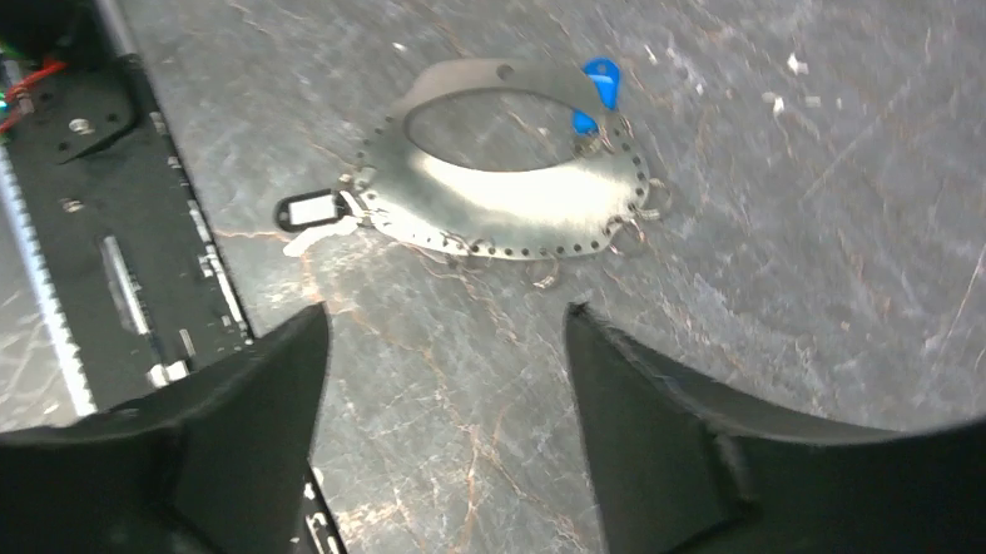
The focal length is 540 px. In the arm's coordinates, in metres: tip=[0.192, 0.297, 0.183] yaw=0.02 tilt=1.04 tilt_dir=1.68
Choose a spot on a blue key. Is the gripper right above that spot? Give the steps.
Blue key: at (600, 68)
Going straight down, the gripper lands at: (494, 326)
Offset right in the picture: about 0.064 m
Offset up in the picture: about 0.148 m
Picture right, in the arm's axes = (cos(yaw), sin(yaw)) = (cos(0.02), sin(0.02)) = (1.000, 0.020)
Picture up, in the arm's axes = (-sin(yaw), cos(yaw)) = (-0.020, 1.000)
Move = offset right * picture right + offset up * picture up = 0.064 * (1.000, 0.020) + 0.148 * (-0.020, 1.000) = (0.061, 0.149) m
Target = tip + move = (0.192, 0.297) + (0.061, 0.149) = (0.253, 0.446) m
Distance to move = sqrt(0.061^2 + 0.149^2) = 0.161 m
Lined up (within 0.02 m)? 0.161 >= 0.02, so no
